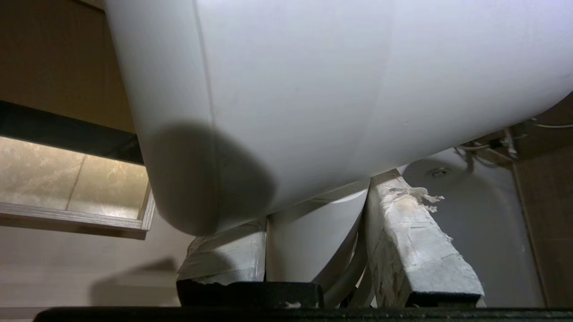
The estimated depth of the spot at (547, 298) from the camera is 102 centimeters.
The spot at (35, 230) lies at roughly 60 centimeters from the camera.
The estimated depth of the spot at (88, 134) from the camera is 71 centimeters.
The spot at (82, 19) appears at a camera distance of 30 centimeters.
In camera coordinates, the spot at (510, 258) has a depth of 104 centimeters.
Measured from the camera, the closer of the spot at (107, 222) and the spot at (510, 272) is the spot at (107, 222).
The 3D distance between the spot at (510, 272) and the spot at (82, 19) comes to 136 centimeters.
The real-world distance between the spot at (547, 298) and the spot at (107, 222) is approximately 140 centimeters.
